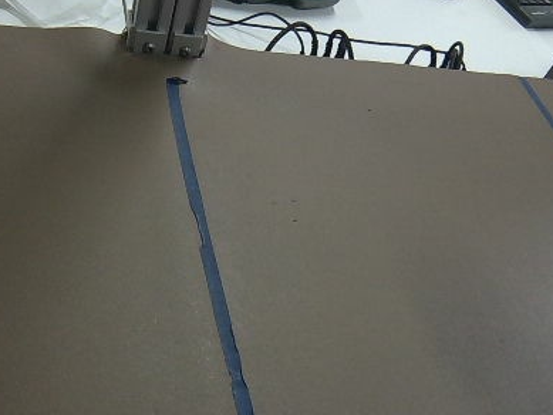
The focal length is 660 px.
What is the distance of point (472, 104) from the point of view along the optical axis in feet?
2.244

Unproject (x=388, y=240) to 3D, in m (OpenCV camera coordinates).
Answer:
(0.086, 0.026, 0.513)

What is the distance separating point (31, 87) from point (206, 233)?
188 millimetres

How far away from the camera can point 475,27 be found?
3.400 feet

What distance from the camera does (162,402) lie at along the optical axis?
1.207 ft

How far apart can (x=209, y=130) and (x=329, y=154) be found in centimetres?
10.3

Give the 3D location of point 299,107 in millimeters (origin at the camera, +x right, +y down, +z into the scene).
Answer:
(20, -89, 595)

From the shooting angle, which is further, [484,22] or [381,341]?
[484,22]

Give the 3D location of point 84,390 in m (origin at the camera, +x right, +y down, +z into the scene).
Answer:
(-0.107, 0.102, 0.358)

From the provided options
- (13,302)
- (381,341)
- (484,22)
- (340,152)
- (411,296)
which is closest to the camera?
(13,302)

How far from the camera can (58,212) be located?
1.431 feet

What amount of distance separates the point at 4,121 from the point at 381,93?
1.145 ft

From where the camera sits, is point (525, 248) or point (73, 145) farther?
point (525, 248)

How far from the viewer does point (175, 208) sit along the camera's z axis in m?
0.471

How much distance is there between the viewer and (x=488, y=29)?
1044 mm

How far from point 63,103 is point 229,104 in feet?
0.457

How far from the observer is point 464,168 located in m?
0.605

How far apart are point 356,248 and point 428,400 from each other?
0.124m

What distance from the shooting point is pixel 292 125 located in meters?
0.575

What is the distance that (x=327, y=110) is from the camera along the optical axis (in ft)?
1.984

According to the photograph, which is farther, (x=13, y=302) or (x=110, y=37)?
(x=110, y=37)

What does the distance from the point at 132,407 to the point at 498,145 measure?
440 millimetres

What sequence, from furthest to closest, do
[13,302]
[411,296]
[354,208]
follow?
1. [354,208]
2. [411,296]
3. [13,302]
